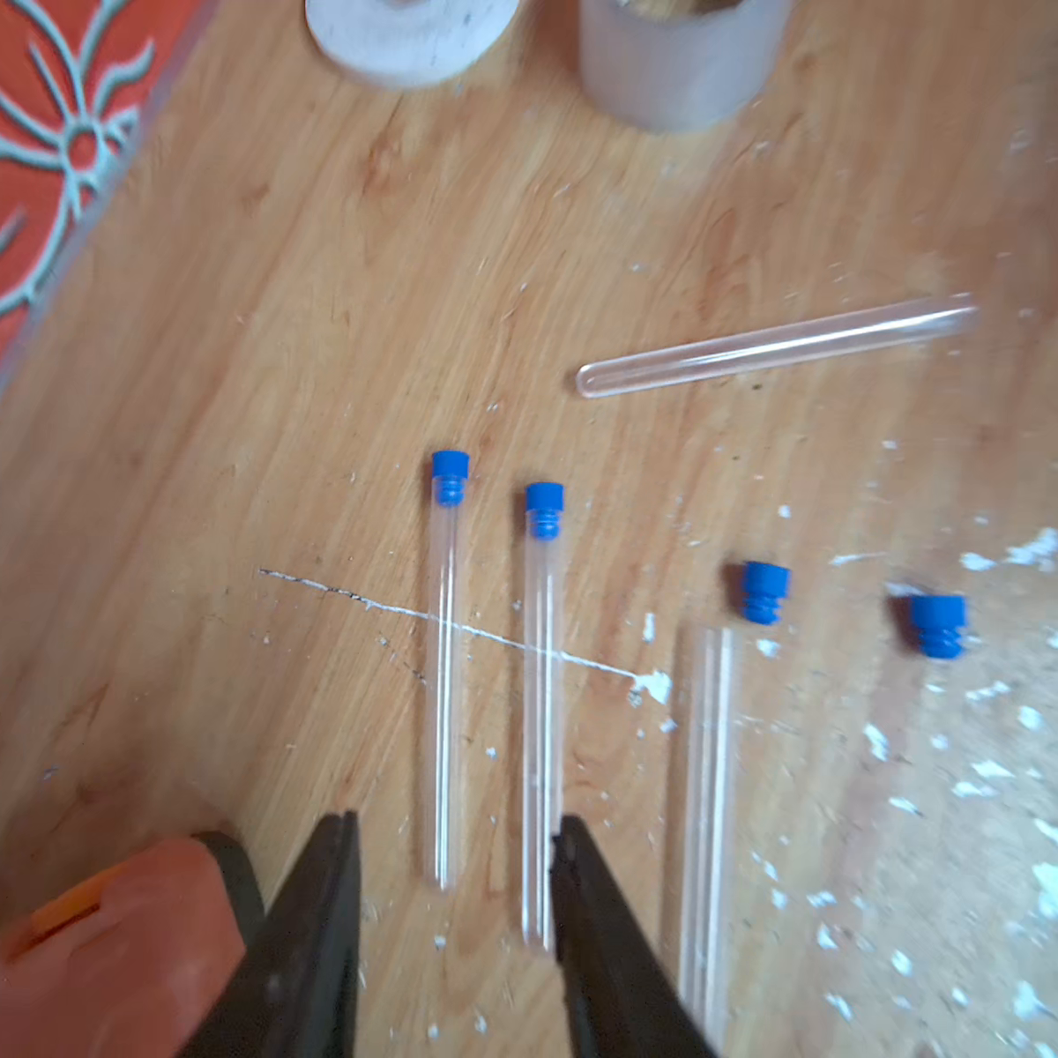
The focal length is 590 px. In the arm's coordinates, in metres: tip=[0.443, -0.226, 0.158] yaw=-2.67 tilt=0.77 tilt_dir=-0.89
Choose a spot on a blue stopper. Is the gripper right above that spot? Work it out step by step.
Blue stopper: at (451, 476)
Going straight down, the gripper lands at: (539, 759)
Error right in the picture ≈ -0.032 m
Error up in the picture ≈ 0.107 m
Picture right, in the arm's axes = (cos(yaw), sin(yaw)) = (cos(-2.67), sin(-2.67)) = (-0.891, -0.454)
Picture up, in the arm's axes = (-sin(yaw), cos(yaw)) = (0.454, -0.891)
Move = error right · picture right + error up · picture up = -0.032 · (-0.891, -0.454) + 0.107 · (0.454, -0.891) = (0.077, -0.081) m
Goal = tip + move = (0.443, -0.226) + (0.077, -0.081) = (0.520, -0.307) m
Distance to move = √(0.077² + (-0.081)²) = 0.112 m
Lined up (within 0.02 m)? 0.112 ≥ 0.02, so no
